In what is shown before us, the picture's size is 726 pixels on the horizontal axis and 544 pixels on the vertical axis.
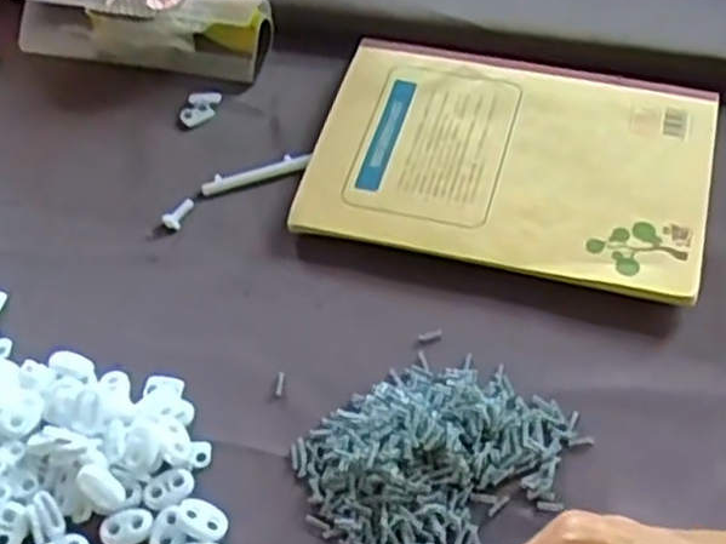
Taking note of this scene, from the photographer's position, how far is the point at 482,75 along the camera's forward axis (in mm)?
517

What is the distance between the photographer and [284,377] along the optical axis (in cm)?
42.5

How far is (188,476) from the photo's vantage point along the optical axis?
39.6cm

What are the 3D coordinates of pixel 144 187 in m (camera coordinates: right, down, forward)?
(-0.121, -0.047, 0.505)

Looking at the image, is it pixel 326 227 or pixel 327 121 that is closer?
pixel 326 227

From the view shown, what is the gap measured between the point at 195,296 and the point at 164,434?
0.086 meters

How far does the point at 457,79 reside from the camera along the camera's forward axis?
20.41 inches

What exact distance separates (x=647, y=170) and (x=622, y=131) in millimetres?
30

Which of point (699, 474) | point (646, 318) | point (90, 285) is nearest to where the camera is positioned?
point (699, 474)

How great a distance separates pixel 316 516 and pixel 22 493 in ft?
0.424

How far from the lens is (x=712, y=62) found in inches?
19.98

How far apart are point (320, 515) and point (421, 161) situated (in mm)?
199

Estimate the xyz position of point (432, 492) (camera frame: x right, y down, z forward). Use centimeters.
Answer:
(3.0, 9.5, 37.9)

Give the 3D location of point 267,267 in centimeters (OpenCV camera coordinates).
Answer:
(-4.9, -0.2, 46.5)

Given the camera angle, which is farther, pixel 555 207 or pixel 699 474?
pixel 555 207

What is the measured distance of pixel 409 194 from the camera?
469mm

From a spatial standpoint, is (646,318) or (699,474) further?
(646,318)

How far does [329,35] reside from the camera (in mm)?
556

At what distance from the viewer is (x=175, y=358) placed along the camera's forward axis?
17.11 inches

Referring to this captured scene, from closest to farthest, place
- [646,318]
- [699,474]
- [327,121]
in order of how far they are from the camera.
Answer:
[699,474] < [646,318] < [327,121]

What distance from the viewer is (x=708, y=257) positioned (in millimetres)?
433

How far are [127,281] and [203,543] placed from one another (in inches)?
6.10

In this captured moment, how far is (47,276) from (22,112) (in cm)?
13.1
